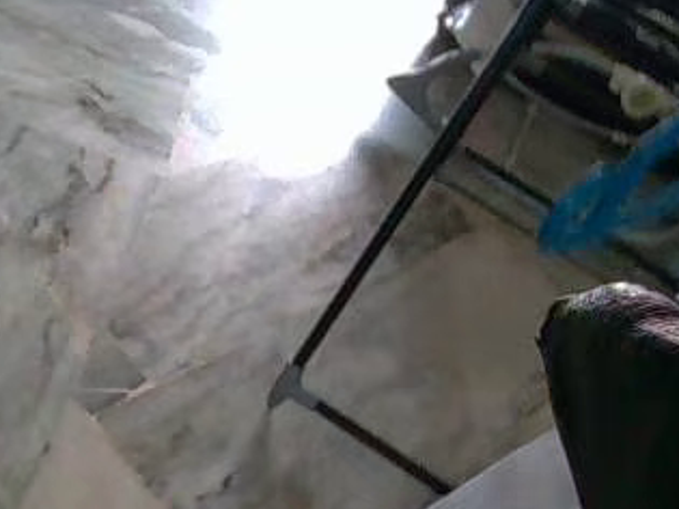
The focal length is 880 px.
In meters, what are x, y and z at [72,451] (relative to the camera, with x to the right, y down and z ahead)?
(-0.297, 0.220, 0.934)

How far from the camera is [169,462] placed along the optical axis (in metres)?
0.99

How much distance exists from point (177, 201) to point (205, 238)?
79mm

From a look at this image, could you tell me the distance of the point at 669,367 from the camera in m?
0.08

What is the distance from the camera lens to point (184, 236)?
4.162ft

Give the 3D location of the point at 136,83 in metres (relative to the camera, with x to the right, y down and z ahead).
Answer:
(-0.345, -0.292, 1.476)

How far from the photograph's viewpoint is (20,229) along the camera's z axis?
1.12 metres

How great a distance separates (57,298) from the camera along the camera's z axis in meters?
1.07

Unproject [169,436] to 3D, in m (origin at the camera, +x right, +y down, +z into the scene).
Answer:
(-0.201, 0.217, 1.012)

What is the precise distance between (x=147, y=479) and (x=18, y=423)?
159 mm

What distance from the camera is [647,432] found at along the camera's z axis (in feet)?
0.28

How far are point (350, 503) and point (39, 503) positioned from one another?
0.38 m

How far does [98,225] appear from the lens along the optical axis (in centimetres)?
119.8

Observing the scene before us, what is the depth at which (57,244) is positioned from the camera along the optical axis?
1.14 meters

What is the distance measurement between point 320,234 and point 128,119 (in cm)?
36.1

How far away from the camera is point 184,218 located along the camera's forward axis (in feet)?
4.25

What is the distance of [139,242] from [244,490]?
1.301 feet

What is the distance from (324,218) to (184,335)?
399 millimetres
